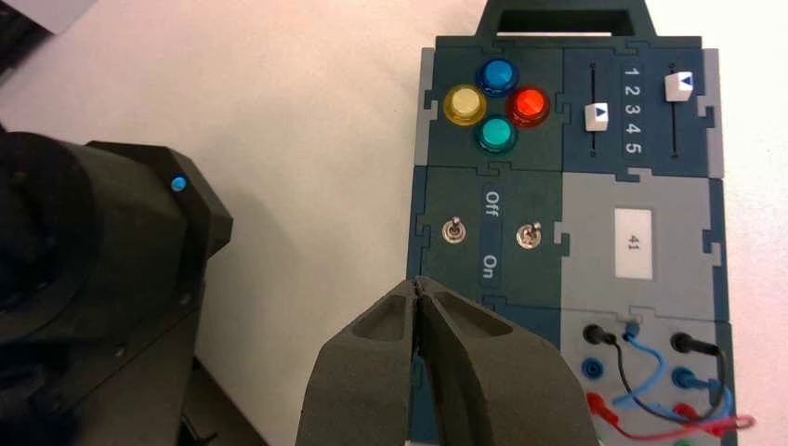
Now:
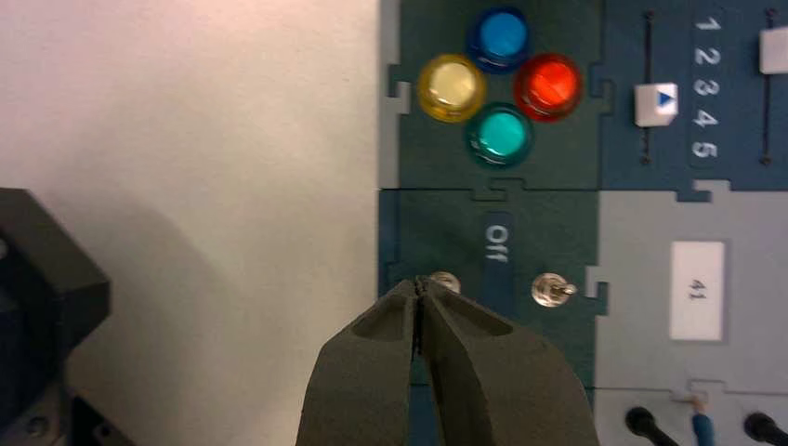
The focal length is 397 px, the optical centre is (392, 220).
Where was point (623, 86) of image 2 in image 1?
[577, 107]
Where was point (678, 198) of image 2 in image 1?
[616, 179]
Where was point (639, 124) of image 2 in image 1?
[587, 129]
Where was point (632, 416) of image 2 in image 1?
[588, 330]
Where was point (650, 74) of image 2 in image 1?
[595, 100]
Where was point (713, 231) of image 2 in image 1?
[642, 202]
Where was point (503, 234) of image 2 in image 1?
[496, 197]
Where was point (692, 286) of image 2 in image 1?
[630, 240]
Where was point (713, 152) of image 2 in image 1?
[639, 150]
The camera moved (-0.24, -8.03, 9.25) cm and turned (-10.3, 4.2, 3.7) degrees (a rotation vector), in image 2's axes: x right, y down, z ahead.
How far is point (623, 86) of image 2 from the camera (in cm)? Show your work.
In image 1: (577, 107)
Lens distortion: small
Without the rotation = (577, 107) rotated by (10.3, -4.2, -3.7) degrees = (544, 18)
Parallax in x = 544 - 623 = -79 px
Pixels from centre = 544 - 392 = 152 px
Depth = (focal length × move right - pixels from centre × move ahead) / parallax = (397 × (-0.24) - 152 × 9.25) / (-79) = (-95.28 - 1406) / (-79) = -1501.28 / (-79) = 19.0 cm
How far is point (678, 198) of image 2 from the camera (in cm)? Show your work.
In image 1: (616, 179)
Lens distortion: small
Without the rotation = (616, 179) rotated by (10.3, -4.2, -3.7) degrees = (581, 94)
Parallax in y = 94 - 198 = -104 px
Pixels from centre = 94 - 220 = -126 px
Depth = (focal length × move down - pixels from centre × move ahead) / parallax = (397 × (-8.03) - (-126) × 9.25) / (-104) = (-3187.91 - (-1165.5)) / (-104) = -2022.41 / (-104) = 19.4 cm
